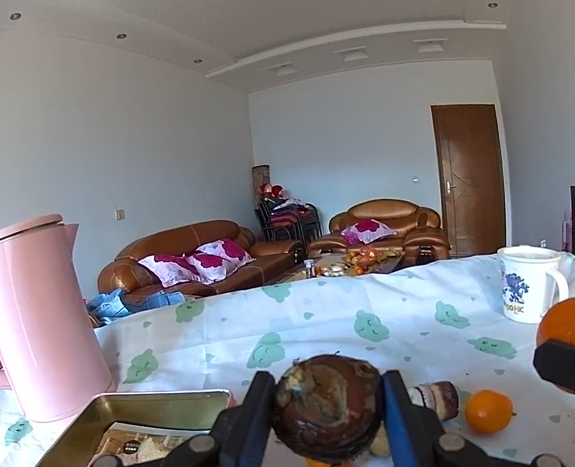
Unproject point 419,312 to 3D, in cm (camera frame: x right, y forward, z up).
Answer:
(19.0, 44.2, -11.1)

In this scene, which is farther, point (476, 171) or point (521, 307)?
point (476, 171)

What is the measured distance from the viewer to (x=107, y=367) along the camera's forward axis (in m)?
0.356

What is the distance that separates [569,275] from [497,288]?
0.477 feet

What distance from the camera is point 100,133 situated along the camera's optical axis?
2604mm

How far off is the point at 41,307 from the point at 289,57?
423.7 cm

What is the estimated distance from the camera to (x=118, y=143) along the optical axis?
279.5 cm

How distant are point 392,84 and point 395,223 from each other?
200.3 cm

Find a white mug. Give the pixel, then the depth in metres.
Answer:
[530,283], 0.351 metres

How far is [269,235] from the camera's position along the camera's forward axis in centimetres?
435.8

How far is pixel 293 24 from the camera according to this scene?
314.5 cm

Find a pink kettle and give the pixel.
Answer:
(30, 316)

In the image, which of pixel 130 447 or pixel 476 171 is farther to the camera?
pixel 476 171

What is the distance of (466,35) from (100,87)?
12.721 ft

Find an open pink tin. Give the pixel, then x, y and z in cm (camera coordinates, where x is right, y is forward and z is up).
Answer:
(65, 446), at (-19.3, 18.6, -15.9)

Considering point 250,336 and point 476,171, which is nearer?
point 250,336

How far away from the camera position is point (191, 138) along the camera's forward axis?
12.339 feet

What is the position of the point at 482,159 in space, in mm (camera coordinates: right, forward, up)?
(2497, 3780, 1090)

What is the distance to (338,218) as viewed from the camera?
4155 millimetres

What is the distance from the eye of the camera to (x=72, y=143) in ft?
7.634
